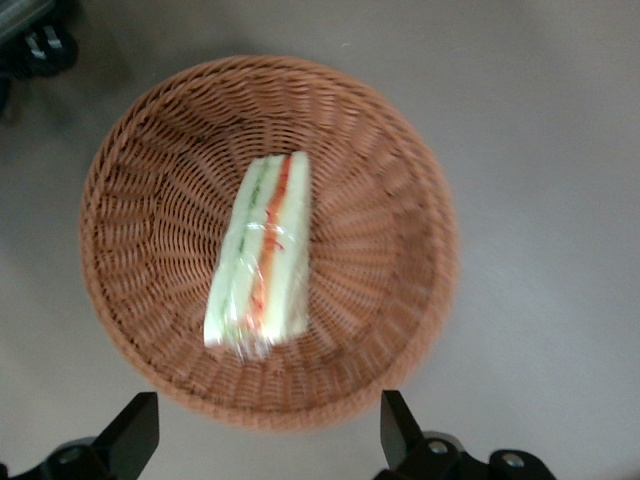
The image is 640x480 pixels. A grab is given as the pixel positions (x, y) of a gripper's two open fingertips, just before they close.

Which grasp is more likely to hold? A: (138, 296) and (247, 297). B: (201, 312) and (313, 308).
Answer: B

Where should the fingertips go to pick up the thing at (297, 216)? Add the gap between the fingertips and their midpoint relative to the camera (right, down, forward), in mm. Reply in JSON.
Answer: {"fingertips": [[208, 242], [316, 243]], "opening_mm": 82, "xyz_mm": [-45, -2, 290]}

